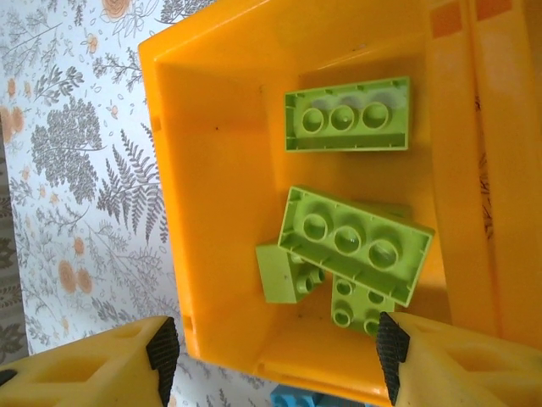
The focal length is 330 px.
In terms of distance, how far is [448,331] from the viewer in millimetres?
76

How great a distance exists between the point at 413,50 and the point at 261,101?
8.5 cm

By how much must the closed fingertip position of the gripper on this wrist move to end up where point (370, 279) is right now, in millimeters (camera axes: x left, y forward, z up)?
(-40, 48, 3)

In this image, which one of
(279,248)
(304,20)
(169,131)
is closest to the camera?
(304,20)

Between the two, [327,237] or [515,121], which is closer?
[515,121]

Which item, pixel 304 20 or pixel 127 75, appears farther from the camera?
pixel 127 75

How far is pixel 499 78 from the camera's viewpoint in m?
0.075

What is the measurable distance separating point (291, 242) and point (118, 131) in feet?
0.692

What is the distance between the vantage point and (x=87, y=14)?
29.3 cm

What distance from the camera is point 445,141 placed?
0.084 metres

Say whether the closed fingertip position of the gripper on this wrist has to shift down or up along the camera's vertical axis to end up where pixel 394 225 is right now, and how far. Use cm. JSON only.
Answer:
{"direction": "up", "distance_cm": 2.6}

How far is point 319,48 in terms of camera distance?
150mm

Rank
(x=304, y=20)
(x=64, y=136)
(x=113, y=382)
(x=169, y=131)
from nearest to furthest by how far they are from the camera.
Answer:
1. (x=113, y=382)
2. (x=304, y=20)
3. (x=169, y=131)
4. (x=64, y=136)

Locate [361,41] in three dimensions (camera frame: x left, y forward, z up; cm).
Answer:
(-4.0, 15.1, 7.4)

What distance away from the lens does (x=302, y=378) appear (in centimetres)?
16.2

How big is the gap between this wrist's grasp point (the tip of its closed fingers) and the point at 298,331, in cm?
10.3

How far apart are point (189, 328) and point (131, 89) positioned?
0.689 feet

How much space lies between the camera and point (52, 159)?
0.366 metres

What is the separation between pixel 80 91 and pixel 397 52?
296 mm

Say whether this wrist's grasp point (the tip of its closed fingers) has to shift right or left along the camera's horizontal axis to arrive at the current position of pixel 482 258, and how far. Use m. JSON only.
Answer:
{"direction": "right", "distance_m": 0.051}

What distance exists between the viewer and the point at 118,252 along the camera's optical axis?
31.5cm

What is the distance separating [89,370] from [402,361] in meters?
0.071

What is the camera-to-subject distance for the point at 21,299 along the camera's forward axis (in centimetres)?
52.5

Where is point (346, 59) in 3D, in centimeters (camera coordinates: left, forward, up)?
(-3.7, 16.6, 7.2)

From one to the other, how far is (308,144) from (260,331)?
0.340ft

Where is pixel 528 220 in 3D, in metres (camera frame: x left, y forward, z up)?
(-0.059, 0.075, -0.004)

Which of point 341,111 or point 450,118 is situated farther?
point 341,111
